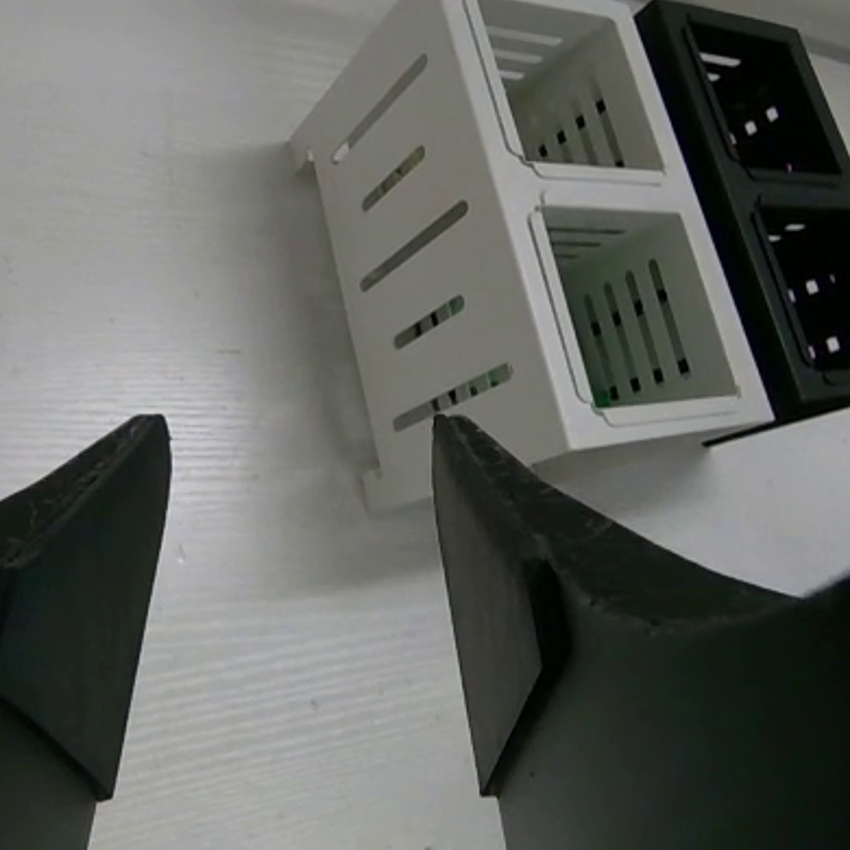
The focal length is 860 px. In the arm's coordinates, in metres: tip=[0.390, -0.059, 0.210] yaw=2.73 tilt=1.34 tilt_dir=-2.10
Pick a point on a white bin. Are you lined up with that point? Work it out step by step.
White bin: pixel (532, 282)
Going straight down, the gripper lands at: (79, 586)
Error right in the picture: about 0.116 m
Error up in the picture: about 0.088 m
Picture right, in the arm's axes = (cos(yaw), sin(yaw)) = (cos(2.73), sin(2.73)) = (-0.916, 0.400)
Picture up, in the arm's axes = (-sin(yaw), cos(yaw)) = (-0.400, -0.916)
Move = error right * picture right + error up * picture up = 0.116 * (-0.916, 0.400) + 0.088 * (-0.400, -0.916) = (-0.141, -0.034) m
Goal = tip + move = (0.390, -0.059) + (-0.141, -0.034) = (0.249, -0.093) m
Length of the move = sqrt((-0.141)^2 + (-0.034)^2) = 0.145 m
Lined up (within 0.02 m)? 0.145 >= 0.02, so no
